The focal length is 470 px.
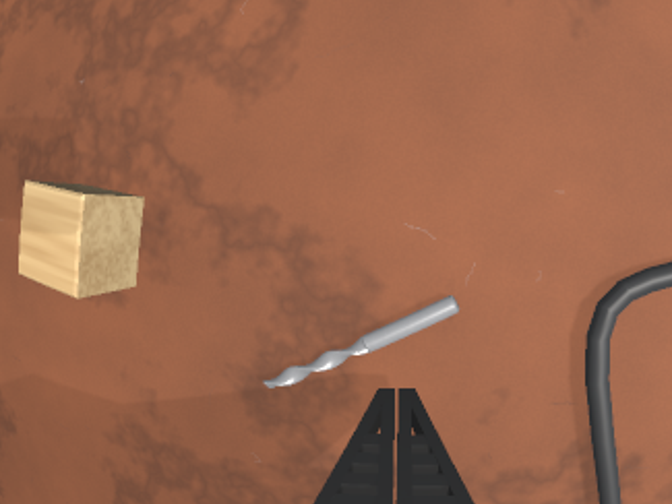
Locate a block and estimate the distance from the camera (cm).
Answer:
(79, 238), 11.2 cm

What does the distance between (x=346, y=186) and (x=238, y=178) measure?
3.1 centimetres

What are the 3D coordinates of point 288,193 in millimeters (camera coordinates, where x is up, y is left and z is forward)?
(15, 13, 124)

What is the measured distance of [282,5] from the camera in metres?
0.12

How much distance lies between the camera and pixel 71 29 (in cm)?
14.3

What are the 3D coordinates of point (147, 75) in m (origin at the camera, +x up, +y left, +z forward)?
(0.053, 0.061, 0.134)

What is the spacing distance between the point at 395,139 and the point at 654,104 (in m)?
0.07

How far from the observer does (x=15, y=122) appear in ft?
0.50

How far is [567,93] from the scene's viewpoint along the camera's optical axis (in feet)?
0.34

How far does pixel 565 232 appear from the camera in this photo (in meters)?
0.11

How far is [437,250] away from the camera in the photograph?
0.12 metres

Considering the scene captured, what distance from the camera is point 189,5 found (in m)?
0.13

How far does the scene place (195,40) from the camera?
0.13 m
